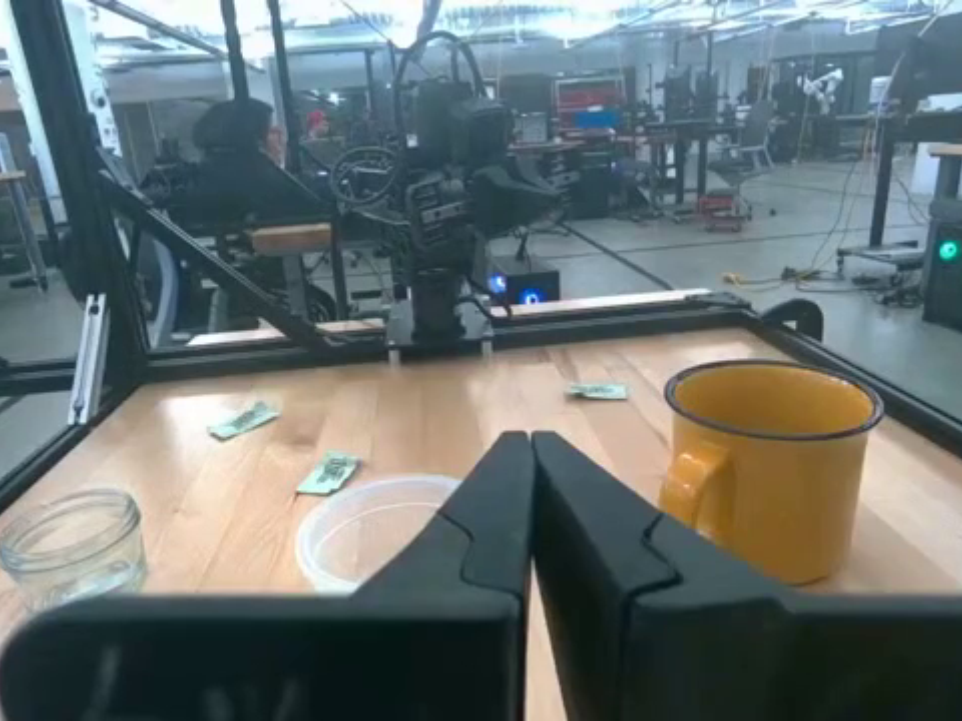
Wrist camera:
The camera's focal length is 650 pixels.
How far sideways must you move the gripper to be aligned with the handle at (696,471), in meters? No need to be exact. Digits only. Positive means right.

+0.10

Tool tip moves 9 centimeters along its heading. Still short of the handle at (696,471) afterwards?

Yep

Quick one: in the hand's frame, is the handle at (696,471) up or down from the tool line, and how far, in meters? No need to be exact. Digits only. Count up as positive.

-0.11

